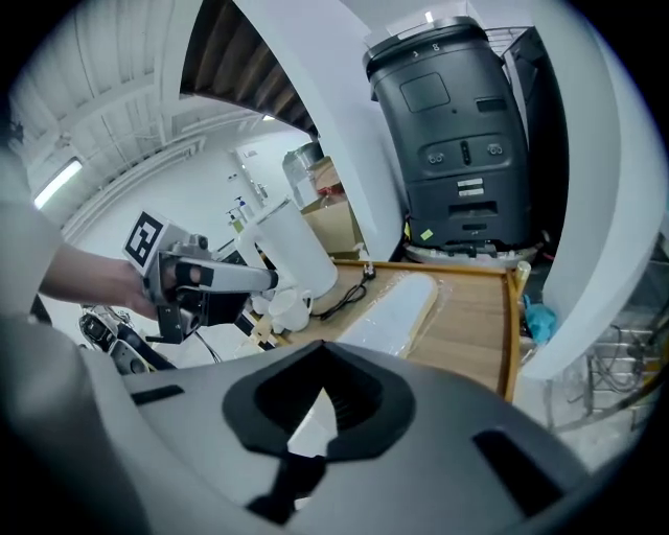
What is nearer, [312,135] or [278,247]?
[278,247]

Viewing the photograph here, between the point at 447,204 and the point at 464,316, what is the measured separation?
0.550 m

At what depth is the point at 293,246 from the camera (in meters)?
0.361

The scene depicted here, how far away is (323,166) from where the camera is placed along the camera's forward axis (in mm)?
1171

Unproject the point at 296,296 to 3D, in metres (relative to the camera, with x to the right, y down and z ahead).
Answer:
(-0.073, 0.066, 0.354)

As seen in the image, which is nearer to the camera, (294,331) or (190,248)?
(190,248)

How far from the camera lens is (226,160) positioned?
7.777 feet

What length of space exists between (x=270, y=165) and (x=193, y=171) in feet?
4.950

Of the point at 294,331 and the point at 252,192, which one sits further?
the point at 252,192

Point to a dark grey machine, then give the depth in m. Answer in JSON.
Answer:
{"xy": [460, 157], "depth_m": 0.405}

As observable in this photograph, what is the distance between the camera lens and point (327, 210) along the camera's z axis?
0.830 m

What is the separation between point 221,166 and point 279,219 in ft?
10.805

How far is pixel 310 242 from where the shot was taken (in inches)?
15.30

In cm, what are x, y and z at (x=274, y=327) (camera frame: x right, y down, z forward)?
(-13.7, 15.2, 37.6)

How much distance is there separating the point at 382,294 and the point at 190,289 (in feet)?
1.082

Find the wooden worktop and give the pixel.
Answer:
(476, 324)

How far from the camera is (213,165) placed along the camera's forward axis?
2243 mm

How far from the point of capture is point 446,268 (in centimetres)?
28.0

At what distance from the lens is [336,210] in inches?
31.23
